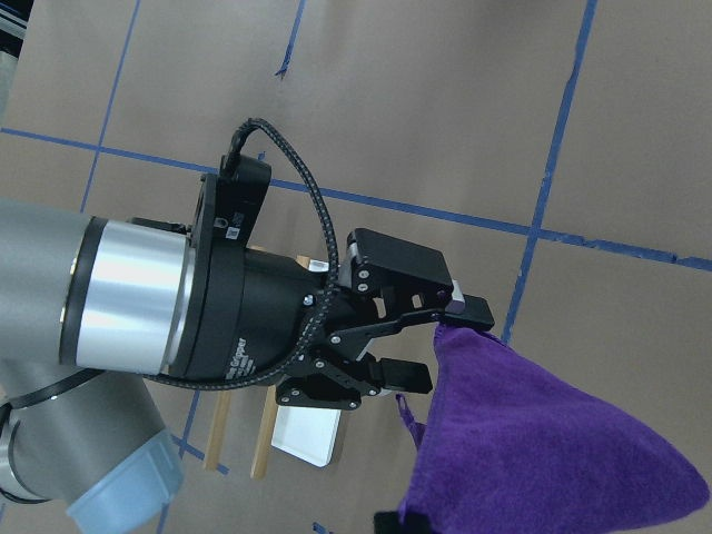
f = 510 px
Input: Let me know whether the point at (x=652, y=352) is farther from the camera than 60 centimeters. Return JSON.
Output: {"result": false}
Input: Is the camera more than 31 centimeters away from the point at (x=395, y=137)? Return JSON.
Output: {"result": true}
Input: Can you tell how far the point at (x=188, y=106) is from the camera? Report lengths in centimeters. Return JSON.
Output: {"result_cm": 84.4}
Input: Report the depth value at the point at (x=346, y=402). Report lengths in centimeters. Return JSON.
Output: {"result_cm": 34.6}
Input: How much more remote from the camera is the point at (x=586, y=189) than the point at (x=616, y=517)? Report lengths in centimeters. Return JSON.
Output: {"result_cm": 31.2}
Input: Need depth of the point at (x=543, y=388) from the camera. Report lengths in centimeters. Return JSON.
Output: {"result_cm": 25.1}
